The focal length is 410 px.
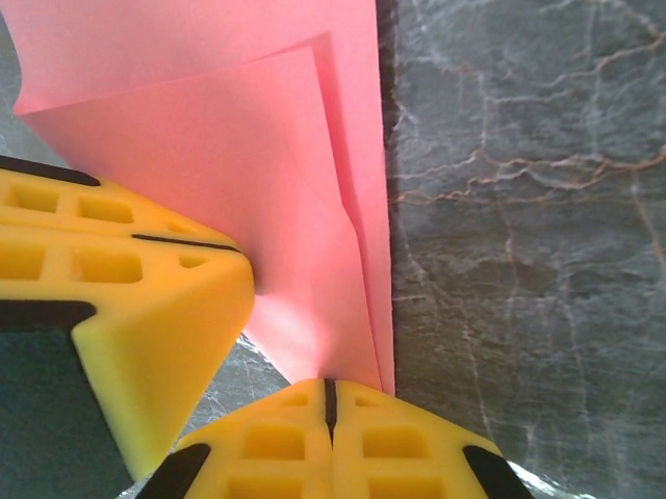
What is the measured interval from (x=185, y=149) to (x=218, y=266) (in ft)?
0.09

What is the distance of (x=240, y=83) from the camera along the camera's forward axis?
0.07 meters

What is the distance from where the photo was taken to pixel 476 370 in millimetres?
74

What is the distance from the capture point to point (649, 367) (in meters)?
0.06

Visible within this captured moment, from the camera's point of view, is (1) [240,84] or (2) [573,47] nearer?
(2) [573,47]

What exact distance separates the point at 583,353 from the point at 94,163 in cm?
10.6

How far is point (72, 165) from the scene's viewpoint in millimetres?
97

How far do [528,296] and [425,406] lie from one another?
0.03 m

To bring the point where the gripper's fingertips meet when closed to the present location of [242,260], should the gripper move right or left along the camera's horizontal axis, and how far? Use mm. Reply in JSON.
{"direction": "left", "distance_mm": 20}

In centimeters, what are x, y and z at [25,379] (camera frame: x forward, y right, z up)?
(4.9, -3.8, -1.6)

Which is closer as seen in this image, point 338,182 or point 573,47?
point 573,47

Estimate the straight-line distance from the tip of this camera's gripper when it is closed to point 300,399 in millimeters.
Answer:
16

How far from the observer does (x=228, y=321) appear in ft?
0.26

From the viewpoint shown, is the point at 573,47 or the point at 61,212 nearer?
the point at 573,47

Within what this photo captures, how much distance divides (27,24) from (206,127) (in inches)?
2.19

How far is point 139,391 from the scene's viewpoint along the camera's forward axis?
59mm

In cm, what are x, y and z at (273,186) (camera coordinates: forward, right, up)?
(7.7, -1.2, 1.1)

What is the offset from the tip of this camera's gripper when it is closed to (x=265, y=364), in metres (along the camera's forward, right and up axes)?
(0.007, -0.018, 0.006)

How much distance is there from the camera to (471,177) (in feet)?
0.20

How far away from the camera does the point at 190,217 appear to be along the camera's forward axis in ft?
0.29

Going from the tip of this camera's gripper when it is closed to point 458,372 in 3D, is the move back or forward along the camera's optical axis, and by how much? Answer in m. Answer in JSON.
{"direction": "back", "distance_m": 0.018}

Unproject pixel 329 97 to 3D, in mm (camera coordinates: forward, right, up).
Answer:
(66, -1, 24)

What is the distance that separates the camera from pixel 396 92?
0.205ft
